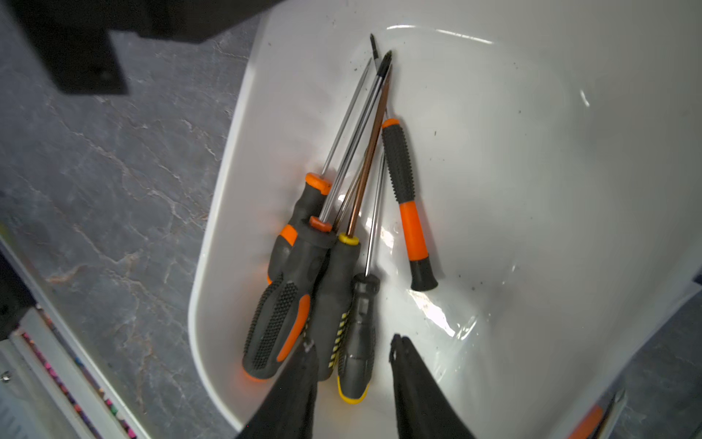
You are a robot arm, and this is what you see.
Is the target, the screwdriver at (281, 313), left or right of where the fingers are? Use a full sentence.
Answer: Aligning the TCP with the screwdriver at (281, 313) requires a shift to the left.
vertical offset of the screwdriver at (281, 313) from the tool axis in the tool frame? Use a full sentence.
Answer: The up/down move of the end effector in its own frame that lines it up with the screwdriver at (281, 313) is 2.1 centimetres down.
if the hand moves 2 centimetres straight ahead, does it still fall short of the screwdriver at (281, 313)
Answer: Yes
